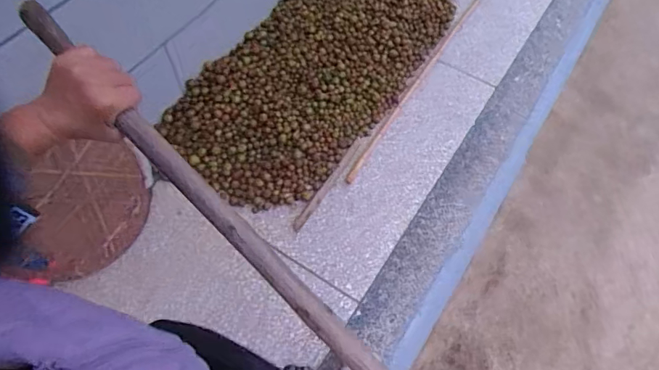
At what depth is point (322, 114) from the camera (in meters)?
1.619

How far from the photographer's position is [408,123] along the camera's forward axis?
1657 millimetres

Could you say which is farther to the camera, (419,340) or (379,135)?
(379,135)

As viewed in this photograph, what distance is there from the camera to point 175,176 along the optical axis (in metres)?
0.475

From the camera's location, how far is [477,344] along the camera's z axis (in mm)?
1450

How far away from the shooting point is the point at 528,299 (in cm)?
151.5

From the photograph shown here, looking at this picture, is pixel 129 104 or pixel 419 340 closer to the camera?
pixel 129 104

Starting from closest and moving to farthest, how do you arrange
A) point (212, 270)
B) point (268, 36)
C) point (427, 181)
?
1. point (212, 270)
2. point (427, 181)
3. point (268, 36)

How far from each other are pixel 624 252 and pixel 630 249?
0.94 inches

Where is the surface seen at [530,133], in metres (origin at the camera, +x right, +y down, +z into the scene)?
(0.787, -0.200, 1.780)

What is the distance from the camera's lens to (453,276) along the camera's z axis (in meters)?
1.492

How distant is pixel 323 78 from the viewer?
5.504 feet

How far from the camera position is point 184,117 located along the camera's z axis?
1550mm

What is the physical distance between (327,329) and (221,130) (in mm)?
1193

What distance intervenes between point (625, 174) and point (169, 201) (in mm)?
1715

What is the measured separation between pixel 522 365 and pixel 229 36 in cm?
148.9

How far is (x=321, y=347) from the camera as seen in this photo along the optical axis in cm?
127.9

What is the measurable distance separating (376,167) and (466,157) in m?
0.324

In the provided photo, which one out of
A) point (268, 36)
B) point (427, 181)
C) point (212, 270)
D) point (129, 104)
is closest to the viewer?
point (129, 104)

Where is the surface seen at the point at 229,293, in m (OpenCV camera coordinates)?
(-0.295, 0.321, 1.348)

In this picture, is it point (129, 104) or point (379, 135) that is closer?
point (129, 104)

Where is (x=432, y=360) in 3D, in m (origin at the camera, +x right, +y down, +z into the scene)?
(0.321, 0.544, 1.412)

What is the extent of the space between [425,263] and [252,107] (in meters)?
0.792
